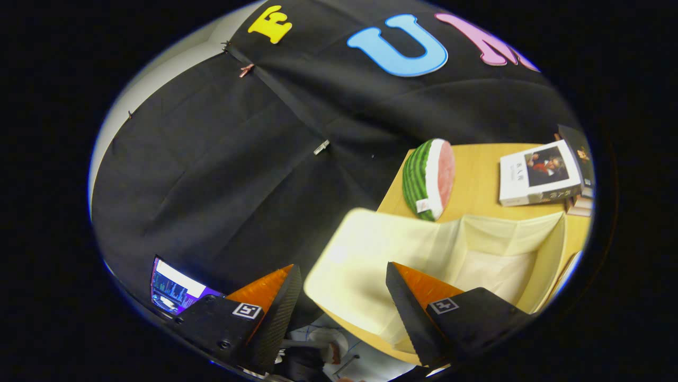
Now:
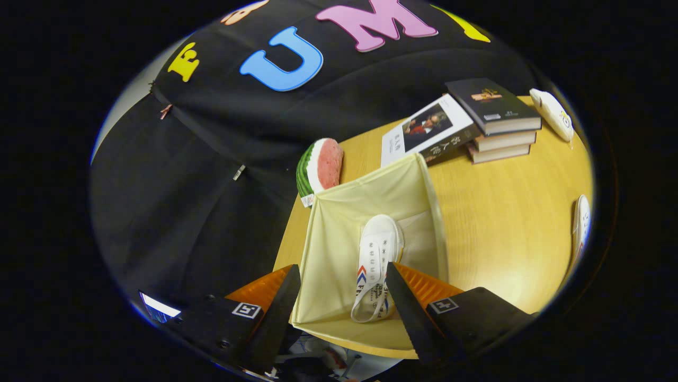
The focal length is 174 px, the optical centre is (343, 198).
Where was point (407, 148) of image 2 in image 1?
[530, 183]
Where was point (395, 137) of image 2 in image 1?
[517, 165]
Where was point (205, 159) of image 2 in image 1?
[285, 126]
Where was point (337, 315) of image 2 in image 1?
hidden
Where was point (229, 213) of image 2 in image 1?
[299, 188]
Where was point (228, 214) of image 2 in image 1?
[297, 189]
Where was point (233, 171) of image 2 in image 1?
[315, 145]
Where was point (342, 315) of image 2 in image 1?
hidden
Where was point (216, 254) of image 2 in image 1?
[270, 228]
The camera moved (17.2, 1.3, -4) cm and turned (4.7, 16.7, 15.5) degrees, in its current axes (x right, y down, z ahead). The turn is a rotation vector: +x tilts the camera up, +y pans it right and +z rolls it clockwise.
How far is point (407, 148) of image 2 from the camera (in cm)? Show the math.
In image 1: (530, 183)
Lens distortion: too large to triangulate
Estimated depth ≈ 38.3 cm
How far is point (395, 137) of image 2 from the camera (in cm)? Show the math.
In image 1: (517, 165)
Lens distortion: too large to triangulate
Estimated depth ≈ 45.0 cm
